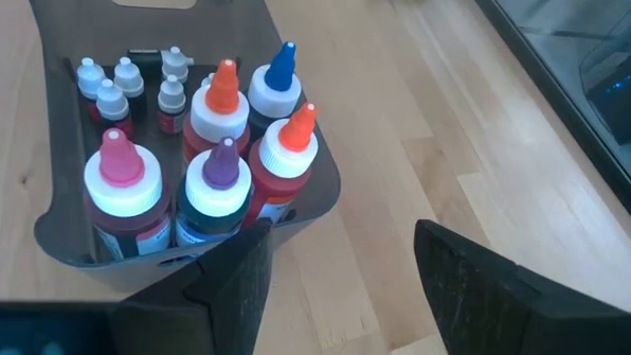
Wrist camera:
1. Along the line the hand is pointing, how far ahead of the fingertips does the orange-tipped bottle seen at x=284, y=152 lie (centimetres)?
5.2 cm
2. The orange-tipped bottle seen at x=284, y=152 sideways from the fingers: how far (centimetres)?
Left 2.3 cm
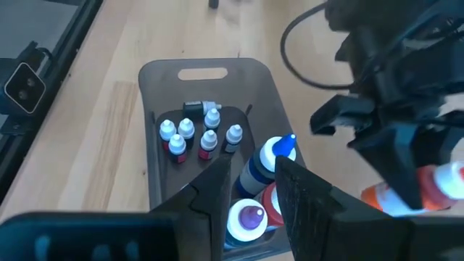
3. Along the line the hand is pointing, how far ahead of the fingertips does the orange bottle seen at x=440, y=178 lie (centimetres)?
7.4 cm
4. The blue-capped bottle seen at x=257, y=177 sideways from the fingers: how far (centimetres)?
Right 1.2 cm
